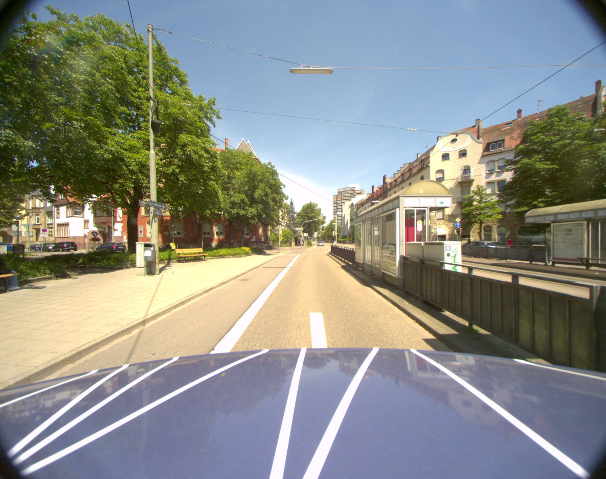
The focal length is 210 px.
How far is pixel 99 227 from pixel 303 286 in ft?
173

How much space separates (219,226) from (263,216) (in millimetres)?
18830

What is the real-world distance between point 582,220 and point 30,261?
21.8 meters

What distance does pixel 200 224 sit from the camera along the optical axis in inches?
1234

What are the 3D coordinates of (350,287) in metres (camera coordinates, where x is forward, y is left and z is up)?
(7.42, -1.62, -1.58)

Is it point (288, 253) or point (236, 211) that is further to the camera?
point (288, 253)

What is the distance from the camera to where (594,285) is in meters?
7.37

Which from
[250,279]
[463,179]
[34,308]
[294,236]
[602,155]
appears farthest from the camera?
[294,236]

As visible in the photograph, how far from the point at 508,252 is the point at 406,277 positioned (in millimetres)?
12514

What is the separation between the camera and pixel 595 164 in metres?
14.6

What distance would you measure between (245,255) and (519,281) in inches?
690

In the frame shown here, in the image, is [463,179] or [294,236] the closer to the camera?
[463,179]

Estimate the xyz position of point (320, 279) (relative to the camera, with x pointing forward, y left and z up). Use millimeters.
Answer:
(8911, -670, -1585)

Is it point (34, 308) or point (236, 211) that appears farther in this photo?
point (236, 211)

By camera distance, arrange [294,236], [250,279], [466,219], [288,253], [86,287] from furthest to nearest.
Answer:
[294,236]
[466,219]
[288,253]
[250,279]
[86,287]

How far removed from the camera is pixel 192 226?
33376 mm

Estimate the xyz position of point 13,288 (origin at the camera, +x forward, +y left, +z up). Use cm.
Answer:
(567, 774, -124)

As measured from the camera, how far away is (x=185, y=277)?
902 cm

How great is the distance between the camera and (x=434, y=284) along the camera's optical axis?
414 centimetres

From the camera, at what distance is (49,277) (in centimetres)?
726

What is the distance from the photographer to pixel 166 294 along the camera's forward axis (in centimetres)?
638

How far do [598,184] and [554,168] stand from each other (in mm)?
3751

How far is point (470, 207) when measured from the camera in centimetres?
3147
